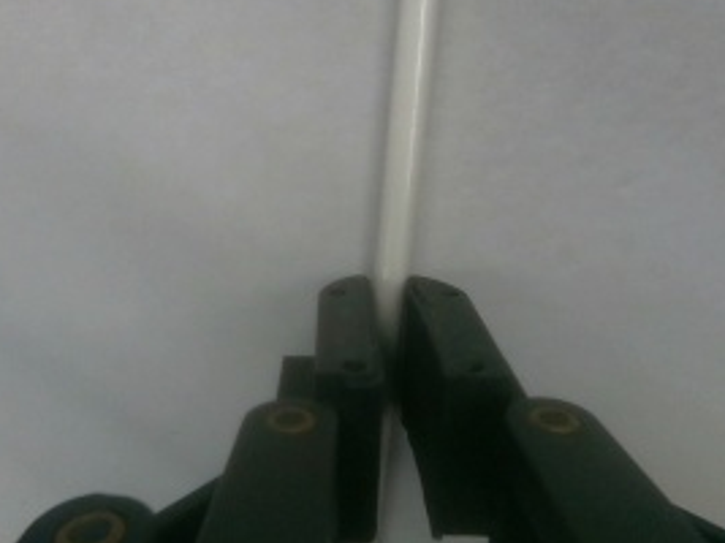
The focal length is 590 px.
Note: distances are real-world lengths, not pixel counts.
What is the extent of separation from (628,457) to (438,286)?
48mm

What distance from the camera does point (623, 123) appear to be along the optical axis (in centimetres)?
10.9

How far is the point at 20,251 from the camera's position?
10.9 centimetres

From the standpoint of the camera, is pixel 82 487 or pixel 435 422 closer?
pixel 435 422

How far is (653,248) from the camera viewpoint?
4.38 inches

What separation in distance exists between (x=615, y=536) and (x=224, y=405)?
0.08 meters

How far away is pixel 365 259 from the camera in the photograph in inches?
4.36

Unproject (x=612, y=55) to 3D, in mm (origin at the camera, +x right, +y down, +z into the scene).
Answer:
(44, -38, 107)

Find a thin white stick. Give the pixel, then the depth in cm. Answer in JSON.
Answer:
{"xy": [408, 120], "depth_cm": 10.8}

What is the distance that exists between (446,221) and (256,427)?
0.196 feet

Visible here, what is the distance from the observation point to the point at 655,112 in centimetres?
10.8

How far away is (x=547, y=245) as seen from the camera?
111mm

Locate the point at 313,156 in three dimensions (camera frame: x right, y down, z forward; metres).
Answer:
(-0.009, -0.021, 0.108)

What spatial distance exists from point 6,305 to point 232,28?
0.07 m

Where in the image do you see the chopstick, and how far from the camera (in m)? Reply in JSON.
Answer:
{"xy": [405, 161], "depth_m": 0.109}

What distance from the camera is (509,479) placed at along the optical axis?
0.216 ft

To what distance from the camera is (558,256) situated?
111 millimetres

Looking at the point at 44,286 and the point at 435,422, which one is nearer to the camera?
the point at 435,422
